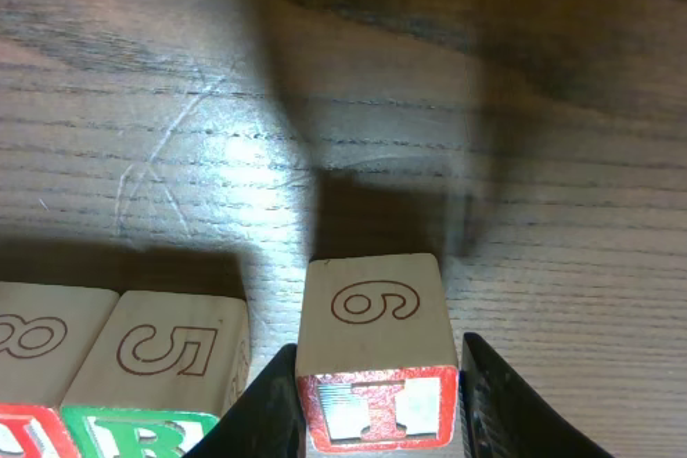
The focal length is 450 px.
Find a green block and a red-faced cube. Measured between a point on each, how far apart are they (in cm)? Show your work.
Green block: pixel (121, 435), depth ~ 9.1 cm
Red-faced cube: pixel (377, 361), depth ~ 8.3 cm
Offset in the image plane ~ 5.5 cm
Depth offset = 9.1 - 8.3 = 0.8 cm
Straight-line distance = sqrt(offset in the image plane**2 + depth offset**2) = sqrt(5.5**2 + 0.8**2) = 5.6 cm
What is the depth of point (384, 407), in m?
0.09
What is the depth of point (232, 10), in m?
0.07
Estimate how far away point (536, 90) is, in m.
0.08
